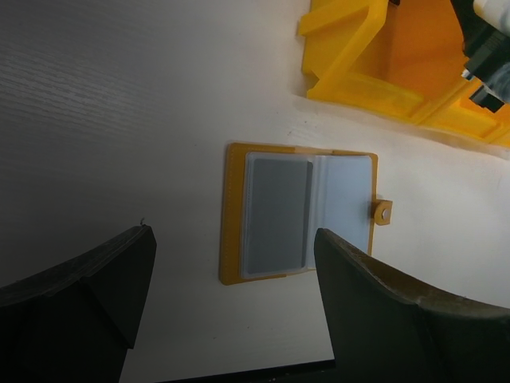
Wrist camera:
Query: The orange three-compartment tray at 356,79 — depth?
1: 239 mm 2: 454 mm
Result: 1
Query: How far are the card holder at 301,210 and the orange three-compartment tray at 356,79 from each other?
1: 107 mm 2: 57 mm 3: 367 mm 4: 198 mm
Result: 1
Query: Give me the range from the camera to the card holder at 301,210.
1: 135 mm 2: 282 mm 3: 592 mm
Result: 2
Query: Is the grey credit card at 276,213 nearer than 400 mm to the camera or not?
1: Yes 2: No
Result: 1
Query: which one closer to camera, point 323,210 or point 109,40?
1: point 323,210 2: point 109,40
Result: 2
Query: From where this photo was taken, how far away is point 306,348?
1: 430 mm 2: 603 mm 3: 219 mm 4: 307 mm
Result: 4
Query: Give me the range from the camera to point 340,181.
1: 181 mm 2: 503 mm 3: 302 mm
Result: 3
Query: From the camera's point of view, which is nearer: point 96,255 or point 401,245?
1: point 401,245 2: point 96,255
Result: 2
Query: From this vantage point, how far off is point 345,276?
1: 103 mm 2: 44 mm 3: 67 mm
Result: 1
